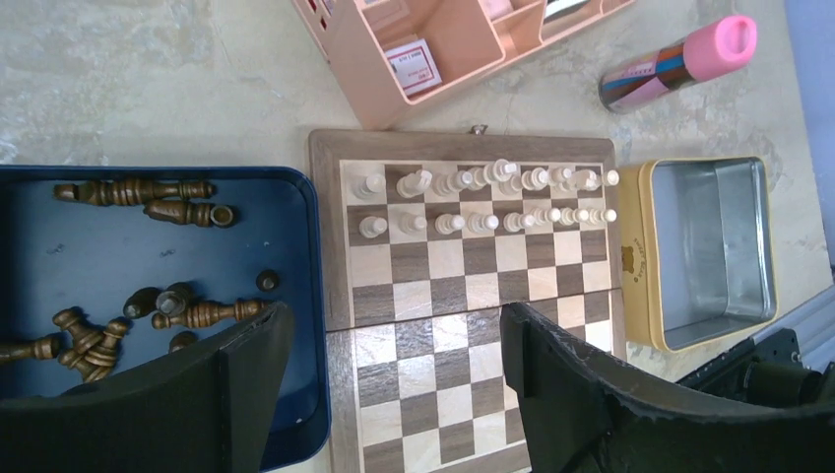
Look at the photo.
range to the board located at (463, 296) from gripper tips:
0.196 metres
